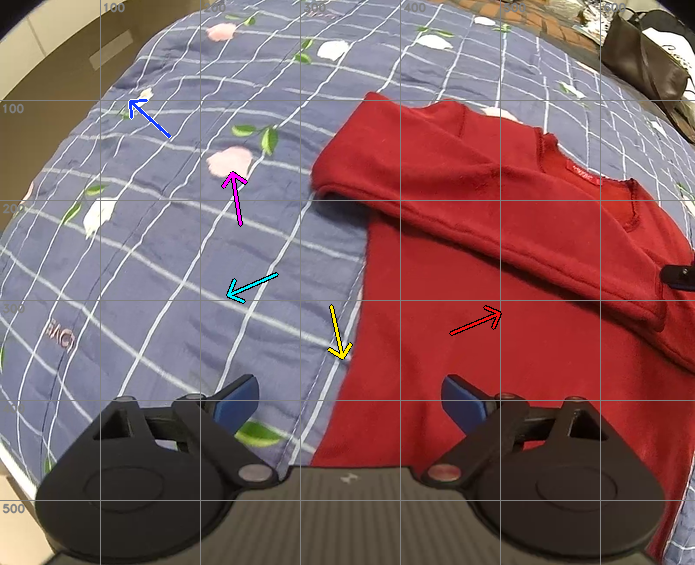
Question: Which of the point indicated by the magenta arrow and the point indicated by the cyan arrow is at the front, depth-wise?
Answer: the point indicated by the cyan arrow

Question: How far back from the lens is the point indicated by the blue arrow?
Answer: approximately 33.3 cm

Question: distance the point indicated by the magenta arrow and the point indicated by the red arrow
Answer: approximately 25.5 cm

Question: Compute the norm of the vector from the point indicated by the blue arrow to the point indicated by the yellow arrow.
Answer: approximately 49.1 cm

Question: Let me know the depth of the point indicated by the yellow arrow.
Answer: approximately 20.7 cm

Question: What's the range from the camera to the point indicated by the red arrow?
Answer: approximately 20.9 cm

